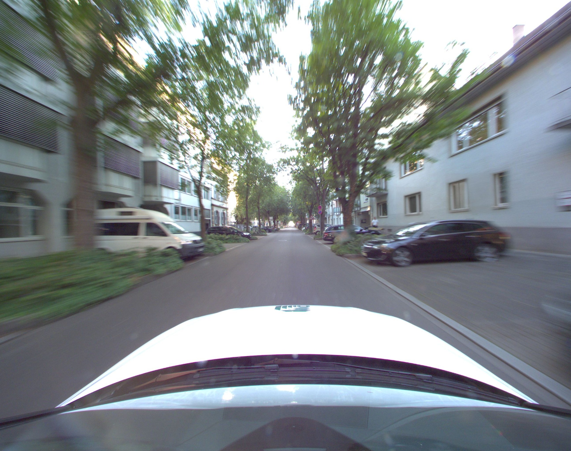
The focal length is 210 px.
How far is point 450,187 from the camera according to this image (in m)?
12.0

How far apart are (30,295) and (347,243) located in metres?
9.78

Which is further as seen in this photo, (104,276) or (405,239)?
(405,239)

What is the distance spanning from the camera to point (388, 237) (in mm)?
7597

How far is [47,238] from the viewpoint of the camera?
975cm

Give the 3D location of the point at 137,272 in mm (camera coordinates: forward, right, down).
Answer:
(5928, -4210, 1336)

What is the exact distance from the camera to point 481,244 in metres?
7.11

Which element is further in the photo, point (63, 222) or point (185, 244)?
point (63, 222)

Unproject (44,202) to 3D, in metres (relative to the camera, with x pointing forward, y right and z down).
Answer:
(9.66, -11.07, -0.95)

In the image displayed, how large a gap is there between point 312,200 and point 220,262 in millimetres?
22314

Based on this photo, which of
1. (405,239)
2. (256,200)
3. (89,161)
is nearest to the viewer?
(89,161)

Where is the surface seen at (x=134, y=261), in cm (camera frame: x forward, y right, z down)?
(603, -437, 103)

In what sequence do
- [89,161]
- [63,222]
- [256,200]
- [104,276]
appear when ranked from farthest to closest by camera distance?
[256,200] > [63,222] > [89,161] > [104,276]

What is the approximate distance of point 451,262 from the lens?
290 inches

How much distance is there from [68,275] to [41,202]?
8570mm

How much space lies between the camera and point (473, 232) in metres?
7.19

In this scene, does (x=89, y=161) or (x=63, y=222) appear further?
(x=63, y=222)

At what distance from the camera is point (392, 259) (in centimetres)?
712

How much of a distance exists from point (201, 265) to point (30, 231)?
25.2ft

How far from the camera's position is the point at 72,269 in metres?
4.68

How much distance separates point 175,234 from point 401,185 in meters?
16.6

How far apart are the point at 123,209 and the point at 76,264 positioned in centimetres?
520

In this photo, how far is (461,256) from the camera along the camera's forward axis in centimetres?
714
